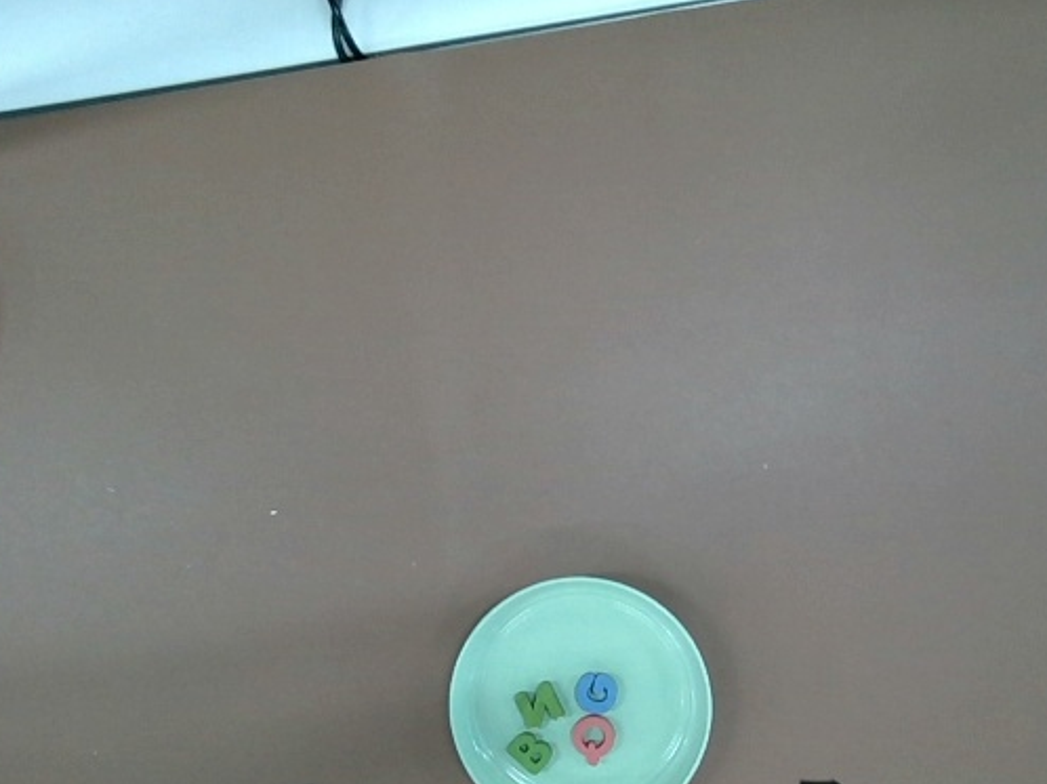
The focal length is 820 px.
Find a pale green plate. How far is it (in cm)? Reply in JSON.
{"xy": [562, 629], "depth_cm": 63.0}
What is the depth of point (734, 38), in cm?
61.6
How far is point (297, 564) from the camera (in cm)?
64.1
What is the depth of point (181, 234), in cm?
63.9
